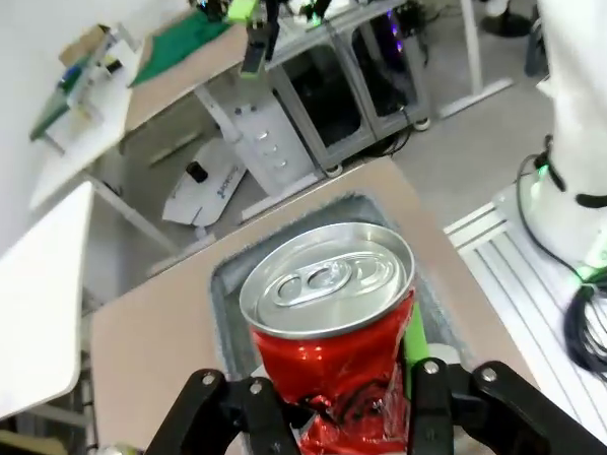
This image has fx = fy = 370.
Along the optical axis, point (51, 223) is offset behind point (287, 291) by 0.76 metres.
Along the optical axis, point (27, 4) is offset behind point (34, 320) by 1.06 metres.
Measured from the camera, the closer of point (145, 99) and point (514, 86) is point (145, 99).
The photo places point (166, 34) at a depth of 1.67 metres.
